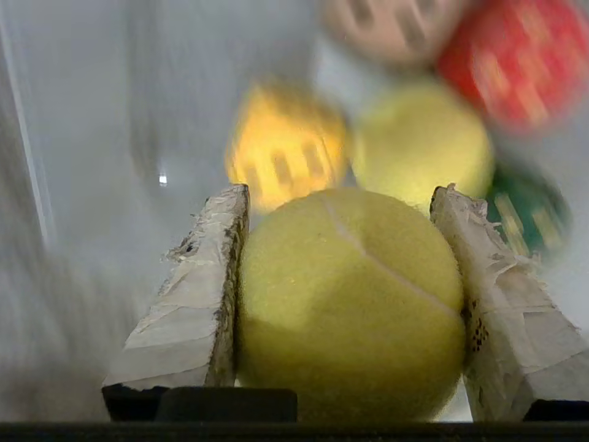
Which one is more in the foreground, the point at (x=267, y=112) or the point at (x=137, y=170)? The point at (x=267, y=112) is nearer.
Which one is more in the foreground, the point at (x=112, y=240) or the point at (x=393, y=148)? The point at (x=393, y=148) is nearer.
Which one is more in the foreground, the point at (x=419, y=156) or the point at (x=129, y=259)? The point at (x=419, y=156) is nearer.
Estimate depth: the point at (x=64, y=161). It's 243 millimeters away.
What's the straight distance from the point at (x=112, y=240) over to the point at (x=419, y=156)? Straight line: 210 millimeters.
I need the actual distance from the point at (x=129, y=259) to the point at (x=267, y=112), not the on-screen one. That's roughly 166 millimeters.
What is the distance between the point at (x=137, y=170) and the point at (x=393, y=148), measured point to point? Estimated: 156 millimeters.
